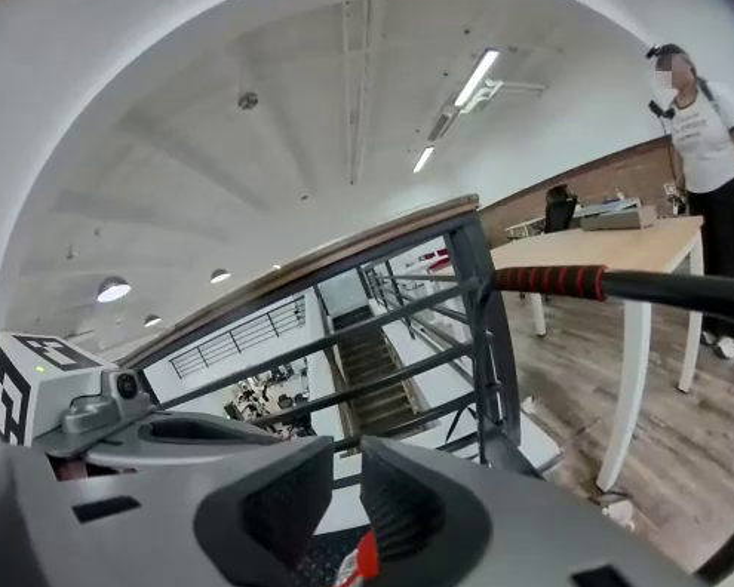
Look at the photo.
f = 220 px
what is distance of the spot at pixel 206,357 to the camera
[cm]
It's 645.6 centimetres away.
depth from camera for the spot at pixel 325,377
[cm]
426.1 centimetres or so.
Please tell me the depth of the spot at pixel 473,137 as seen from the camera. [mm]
Looks like 4578 millimetres.
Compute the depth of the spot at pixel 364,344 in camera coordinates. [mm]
5922 millimetres or so.
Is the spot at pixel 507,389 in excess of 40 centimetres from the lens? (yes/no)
yes
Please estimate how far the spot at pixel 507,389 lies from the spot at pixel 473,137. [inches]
Straight line: 233.9 inches.
